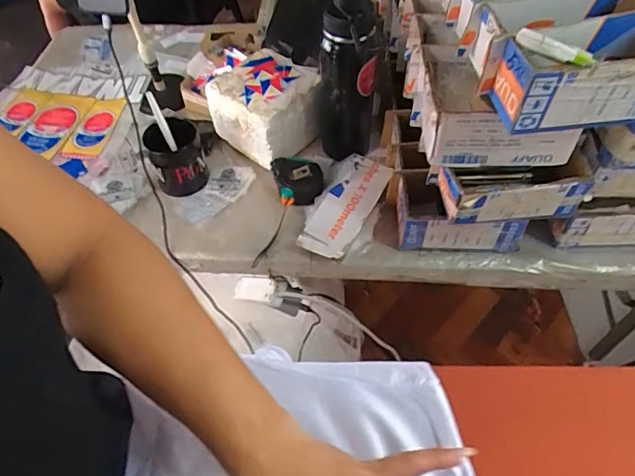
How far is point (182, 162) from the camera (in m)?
0.690
